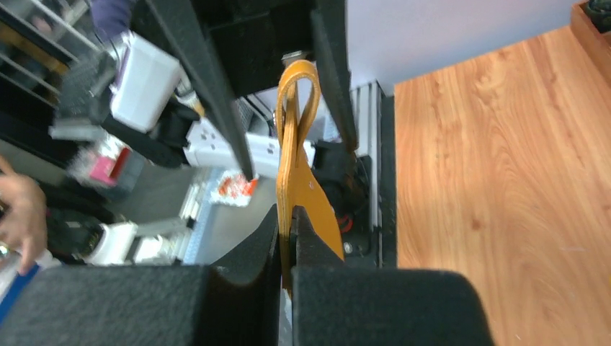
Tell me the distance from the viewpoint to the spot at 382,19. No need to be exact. approximately 23 in
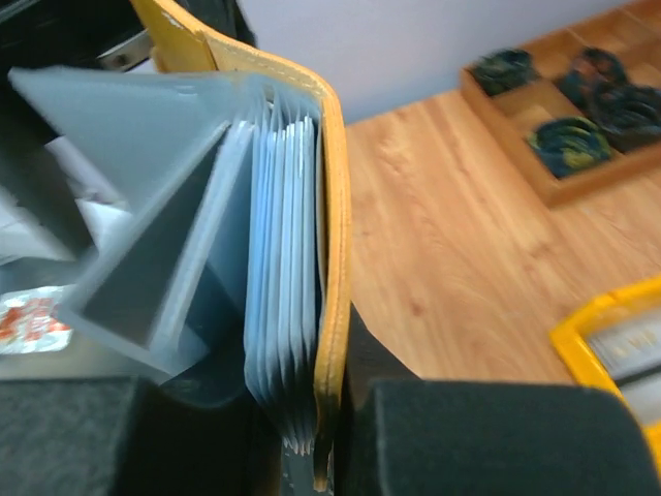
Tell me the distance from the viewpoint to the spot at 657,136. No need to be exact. approximately 20 in
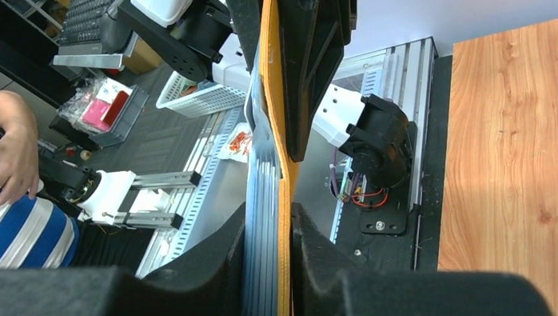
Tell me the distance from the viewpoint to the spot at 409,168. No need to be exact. approximately 20 in
